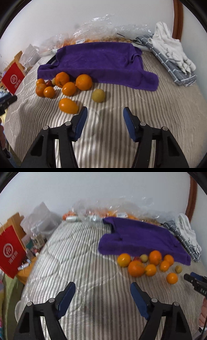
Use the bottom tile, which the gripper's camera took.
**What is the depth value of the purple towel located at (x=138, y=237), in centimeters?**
29.9 centimeters

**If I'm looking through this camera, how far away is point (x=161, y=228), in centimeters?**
35.1 centimeters

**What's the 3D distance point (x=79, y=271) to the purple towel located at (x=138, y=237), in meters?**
0.245 meters

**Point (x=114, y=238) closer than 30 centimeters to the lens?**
yep

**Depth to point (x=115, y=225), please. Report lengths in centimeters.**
33.6 centimeters

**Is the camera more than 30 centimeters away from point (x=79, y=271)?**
nope

